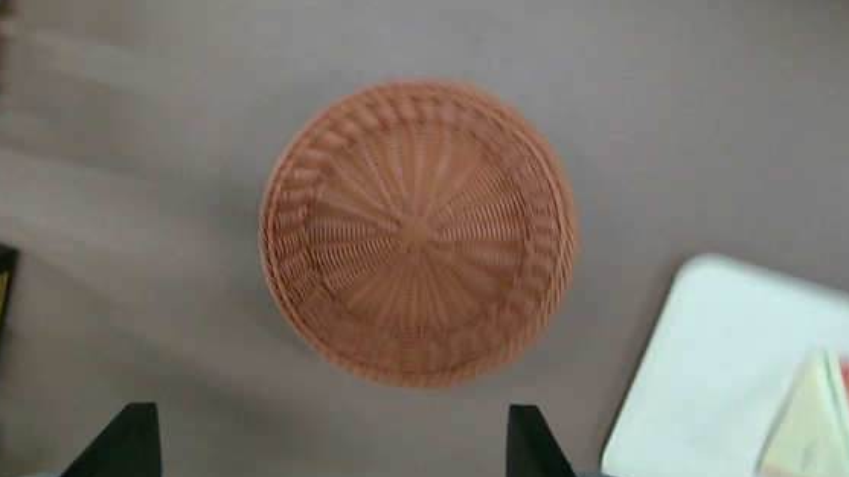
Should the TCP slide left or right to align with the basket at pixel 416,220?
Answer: It's right for the basket at pixel 416,220.
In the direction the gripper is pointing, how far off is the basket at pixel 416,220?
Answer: Something like 430 millimetres.
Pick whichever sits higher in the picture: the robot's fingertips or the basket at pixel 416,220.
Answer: The basket at pixel 416,220 is higher in the picture.
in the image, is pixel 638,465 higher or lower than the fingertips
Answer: Pixel 638,465 is lower in the image.
